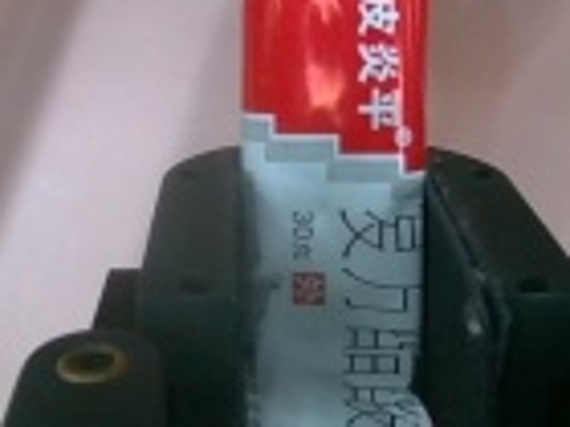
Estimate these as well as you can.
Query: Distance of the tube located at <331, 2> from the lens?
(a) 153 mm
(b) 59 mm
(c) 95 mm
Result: c
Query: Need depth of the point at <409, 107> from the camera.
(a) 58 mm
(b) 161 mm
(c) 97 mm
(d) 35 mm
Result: c
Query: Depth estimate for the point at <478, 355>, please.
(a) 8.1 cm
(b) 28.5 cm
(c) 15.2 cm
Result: a
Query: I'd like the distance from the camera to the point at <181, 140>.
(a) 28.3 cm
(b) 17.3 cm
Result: a
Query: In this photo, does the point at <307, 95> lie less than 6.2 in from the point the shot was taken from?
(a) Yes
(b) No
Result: a
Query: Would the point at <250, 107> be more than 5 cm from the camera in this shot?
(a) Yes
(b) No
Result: a
